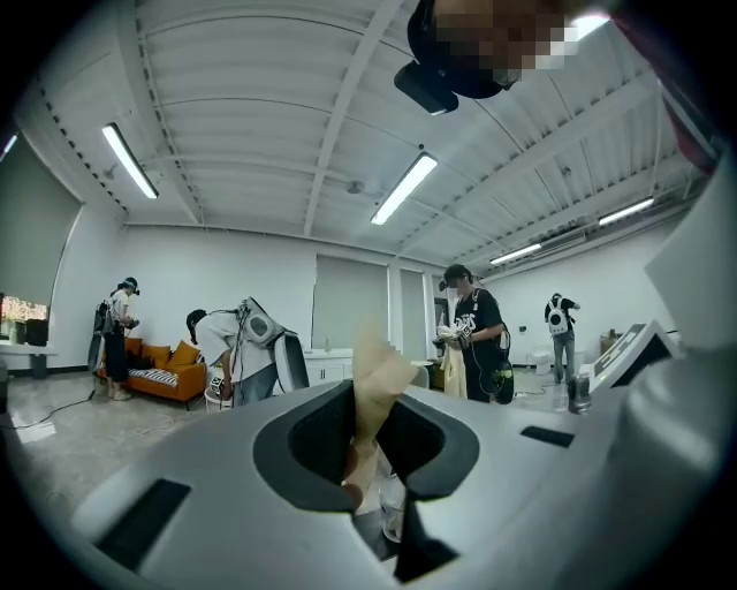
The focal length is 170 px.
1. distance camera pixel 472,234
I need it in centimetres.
285.9 cm
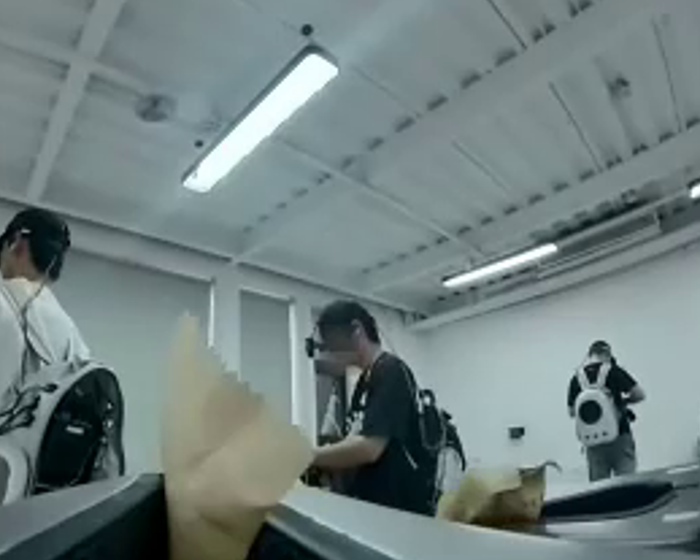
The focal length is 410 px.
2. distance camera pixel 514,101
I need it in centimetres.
216.4 cm
